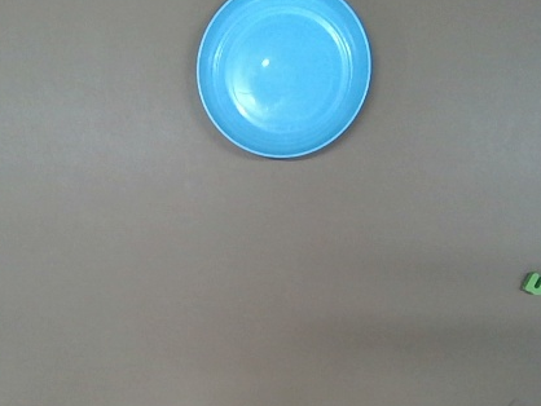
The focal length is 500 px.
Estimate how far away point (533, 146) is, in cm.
59.2
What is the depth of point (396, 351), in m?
0.64
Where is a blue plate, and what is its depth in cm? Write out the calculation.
Location: (285, 48)
Edge pixels: (198, 67), (370, 67)
Span in the image = 370 - 198 = 172 px
Real span ≈ 19.7 cm
Depth = focal length × real span / span in the image = 500 × 19.7 / 172 = 57.3 cm
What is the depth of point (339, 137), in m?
0.61
